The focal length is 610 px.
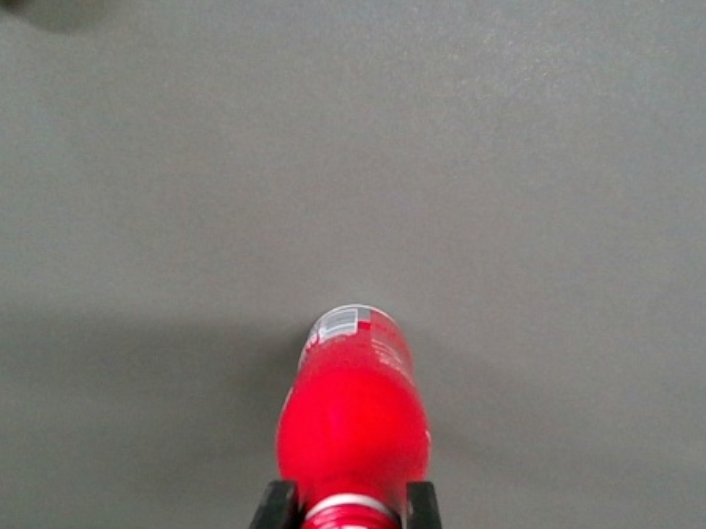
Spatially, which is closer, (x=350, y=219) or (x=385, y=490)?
(x=385, y=490)

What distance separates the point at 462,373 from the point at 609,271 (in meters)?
0.090

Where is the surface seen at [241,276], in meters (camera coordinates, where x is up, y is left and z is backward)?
(-0.006, 0.053, -0.293)

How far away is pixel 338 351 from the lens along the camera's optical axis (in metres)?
0.210

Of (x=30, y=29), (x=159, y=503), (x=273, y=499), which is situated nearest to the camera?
(x=273, y=499)

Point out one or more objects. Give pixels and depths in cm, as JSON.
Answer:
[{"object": "bottle", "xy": [352, 418], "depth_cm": 16.5}]

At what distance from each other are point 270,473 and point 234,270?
106 millimetres

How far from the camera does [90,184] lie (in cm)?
28.5

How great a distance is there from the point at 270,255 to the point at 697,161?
213 mm

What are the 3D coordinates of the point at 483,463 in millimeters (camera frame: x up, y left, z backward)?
(-105, -68, -310)

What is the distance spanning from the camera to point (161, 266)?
0.292 m

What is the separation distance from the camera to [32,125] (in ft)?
0.921

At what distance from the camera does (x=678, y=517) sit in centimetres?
31.8

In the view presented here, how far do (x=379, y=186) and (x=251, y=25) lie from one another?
0.090 m

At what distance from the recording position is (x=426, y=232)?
0.962 feet

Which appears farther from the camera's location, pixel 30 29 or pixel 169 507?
pixel 169 507

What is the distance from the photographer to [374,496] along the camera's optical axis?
137 mm

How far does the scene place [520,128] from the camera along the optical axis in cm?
28.8
